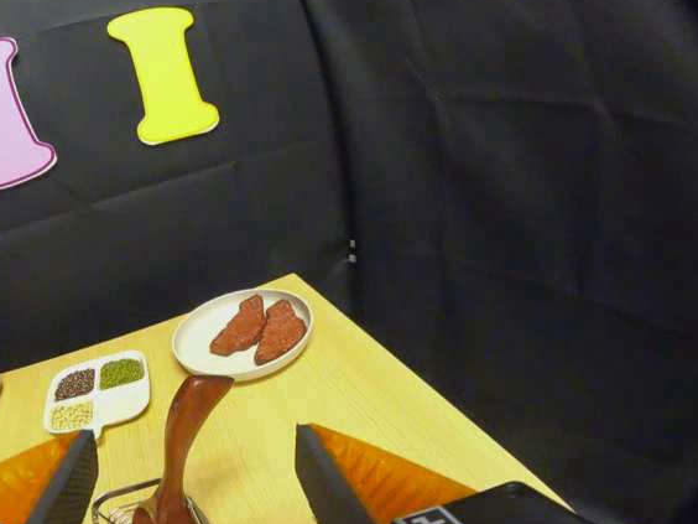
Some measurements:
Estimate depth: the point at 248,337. approximately 512 millimeters
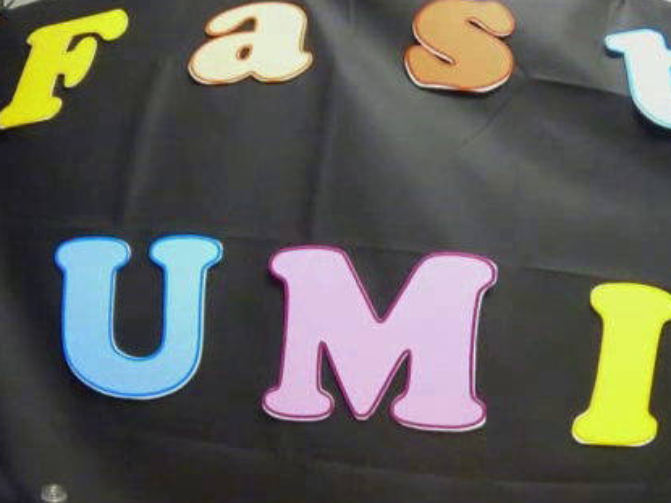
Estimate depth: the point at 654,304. approximately 757 millimeters
